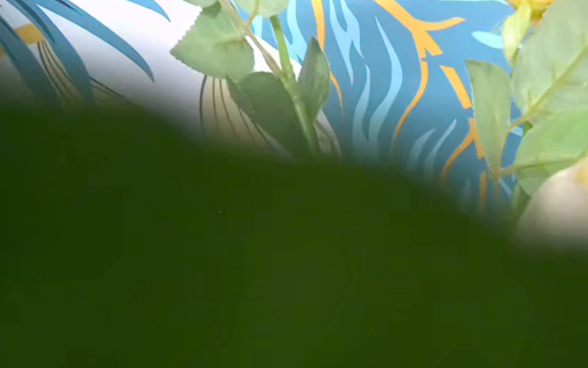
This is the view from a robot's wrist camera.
Prompt: Along the viewing direction, how far away is the spot at (402,121)? In millimeters, please. Roughly is fine. Leave out the unit.
Response: 457

Prompt: Along the viewing direction, how far away is the spot at (364,13)? In millimeters, please. Roughly is fine. Leave out the unit.
Response: 441

Prompt: Along the viewing direction, how far away is the spot at (310,3)? In millimeters, please. Roughly is fine. Leave out the unit.
Response: 457

Prompt: Along the viewing direction, how far away is the spot at (13,60)? In millimeters, please. Roughly is fine. Leave out the unit.
Response: 590

Prompt: Along the viewing direction, how far away is the spot at (563,52)? In millimeters, please. Roughly is fine. Leave out the unit.
Response: 164

Prompt: Along the viewing direction, how far away is the spot at (363,145)? In millimeters, please. Roughly is fine. Leave out the unit.
Response: 479

